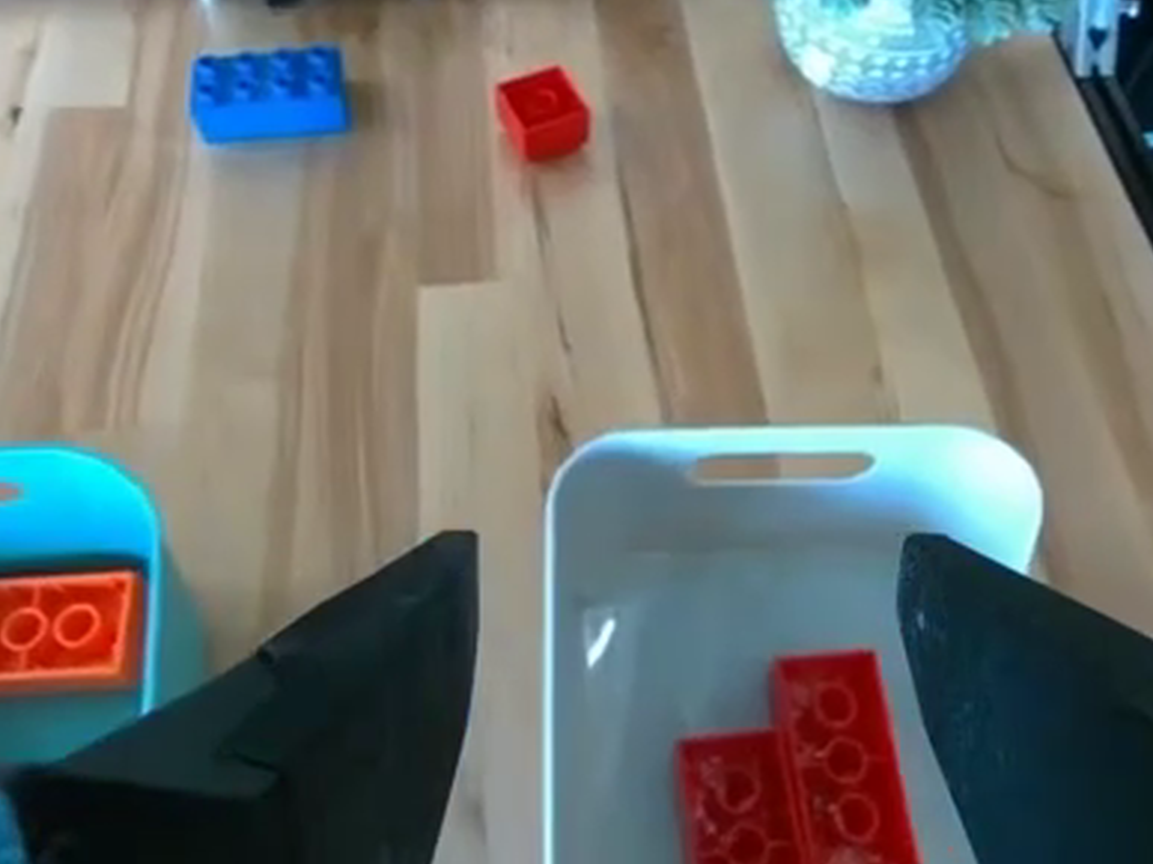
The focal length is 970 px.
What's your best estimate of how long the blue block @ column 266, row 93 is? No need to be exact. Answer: ~0.07m
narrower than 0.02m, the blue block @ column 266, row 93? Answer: no
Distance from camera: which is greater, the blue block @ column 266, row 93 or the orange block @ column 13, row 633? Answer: the blue block
